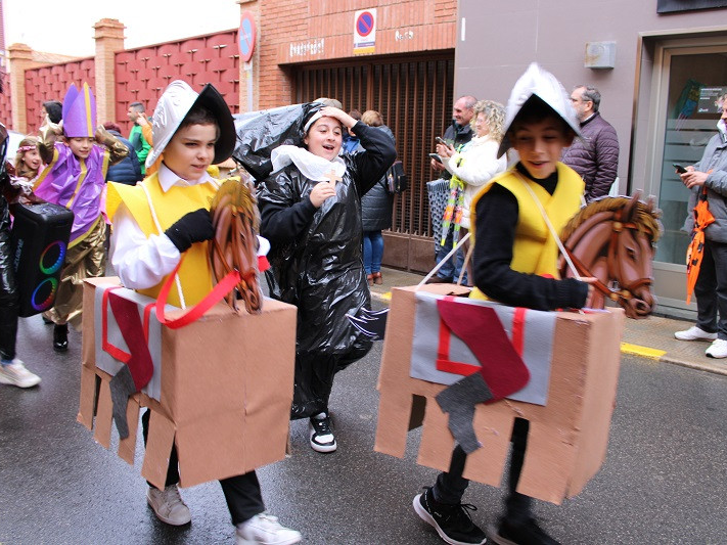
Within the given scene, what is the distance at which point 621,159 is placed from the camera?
6.69 metres

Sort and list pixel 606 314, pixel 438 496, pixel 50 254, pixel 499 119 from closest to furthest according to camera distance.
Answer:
pixel 606 314, pixel 438 496, pixel 50 254, pixel 499 119

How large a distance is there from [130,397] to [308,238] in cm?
129

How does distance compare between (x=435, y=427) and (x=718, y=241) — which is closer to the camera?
(x=435, y=427)

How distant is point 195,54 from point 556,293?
11559 mm

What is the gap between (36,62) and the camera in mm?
19461

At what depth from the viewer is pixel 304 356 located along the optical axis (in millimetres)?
3700

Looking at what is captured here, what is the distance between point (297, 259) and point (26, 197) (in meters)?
2.45

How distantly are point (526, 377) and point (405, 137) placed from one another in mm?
7099

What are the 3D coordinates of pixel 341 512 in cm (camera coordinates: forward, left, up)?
(318, 10, -107)

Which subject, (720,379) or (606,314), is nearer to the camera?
(606,314)

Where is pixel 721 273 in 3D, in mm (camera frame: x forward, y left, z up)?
(5443, -2742, -8)

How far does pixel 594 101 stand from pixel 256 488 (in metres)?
4.83

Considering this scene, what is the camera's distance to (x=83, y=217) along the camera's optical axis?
572 cm

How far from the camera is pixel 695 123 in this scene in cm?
650

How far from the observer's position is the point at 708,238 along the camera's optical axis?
5495 mm

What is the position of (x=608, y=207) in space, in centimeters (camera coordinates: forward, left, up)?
(226, -78, 21)

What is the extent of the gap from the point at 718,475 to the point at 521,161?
2.18 m

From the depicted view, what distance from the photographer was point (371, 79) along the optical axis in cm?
930

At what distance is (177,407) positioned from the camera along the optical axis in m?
2.26

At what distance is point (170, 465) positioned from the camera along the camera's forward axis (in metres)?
2.83

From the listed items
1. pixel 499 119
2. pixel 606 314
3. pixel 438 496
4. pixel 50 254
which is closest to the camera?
pixel 606 314

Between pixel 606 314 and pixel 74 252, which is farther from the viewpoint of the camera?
pixel 74 252
